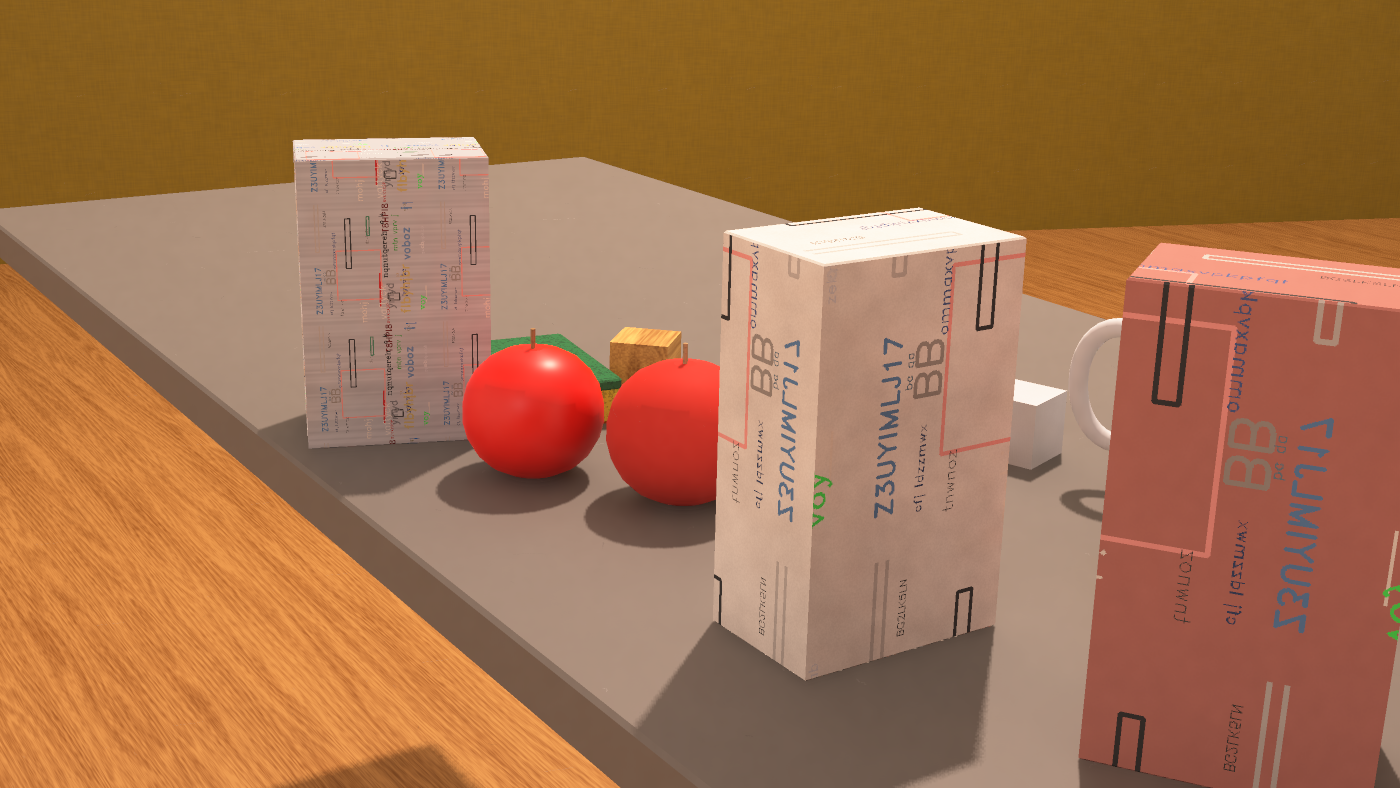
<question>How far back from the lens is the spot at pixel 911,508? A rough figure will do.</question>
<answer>687 mm</answer>
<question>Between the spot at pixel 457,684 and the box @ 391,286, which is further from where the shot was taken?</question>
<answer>the spot at pixel 457,684</answer>
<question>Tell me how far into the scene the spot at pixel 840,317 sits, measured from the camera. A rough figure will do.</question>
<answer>640 mm</answer>
